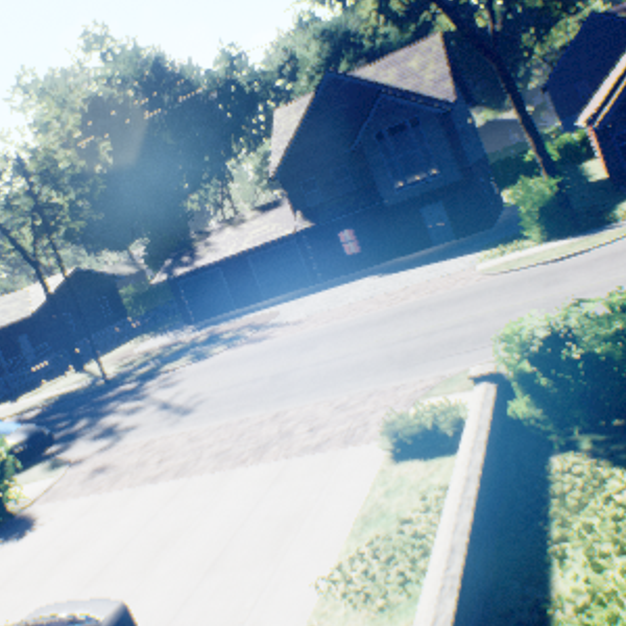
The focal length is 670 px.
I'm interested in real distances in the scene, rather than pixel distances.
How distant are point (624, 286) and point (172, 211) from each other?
5861 cm

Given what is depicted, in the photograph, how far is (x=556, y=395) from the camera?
10632 millimetres

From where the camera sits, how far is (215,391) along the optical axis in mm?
22379

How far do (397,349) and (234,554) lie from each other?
31.9 ft

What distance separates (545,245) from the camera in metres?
26.3

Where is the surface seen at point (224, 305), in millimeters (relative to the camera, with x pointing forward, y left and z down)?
(43146, 5972, -612)

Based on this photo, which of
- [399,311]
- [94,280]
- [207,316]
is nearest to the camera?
[399,311]

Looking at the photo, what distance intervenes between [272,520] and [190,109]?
63.7 meters

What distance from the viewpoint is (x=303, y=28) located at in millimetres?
70616

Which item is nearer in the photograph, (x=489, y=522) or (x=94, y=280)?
(x=489, y=522)

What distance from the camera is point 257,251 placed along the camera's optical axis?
41336 mm

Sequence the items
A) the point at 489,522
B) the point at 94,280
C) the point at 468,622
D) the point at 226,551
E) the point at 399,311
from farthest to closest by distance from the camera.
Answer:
the point at 94,280
the point at 399,311
the point at 226,551
the point at 489,522
the point at 468,622

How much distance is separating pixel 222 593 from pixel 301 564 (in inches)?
47.4

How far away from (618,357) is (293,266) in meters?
31.4

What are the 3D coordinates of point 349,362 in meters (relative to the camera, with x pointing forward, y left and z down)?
(20.00, -0.90, 1.32)

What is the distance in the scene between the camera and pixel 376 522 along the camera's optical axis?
10.5 metres

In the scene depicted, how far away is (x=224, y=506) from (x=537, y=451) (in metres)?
5.56

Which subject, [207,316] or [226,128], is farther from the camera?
[226,128]

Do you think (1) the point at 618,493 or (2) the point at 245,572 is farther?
(2) the point at 245,572

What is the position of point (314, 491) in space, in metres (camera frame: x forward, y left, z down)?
(12.20, 0.09, 3.05)

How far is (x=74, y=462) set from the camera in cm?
1972

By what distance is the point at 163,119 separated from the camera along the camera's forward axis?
69.2m

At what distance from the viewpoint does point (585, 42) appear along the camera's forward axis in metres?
60.6
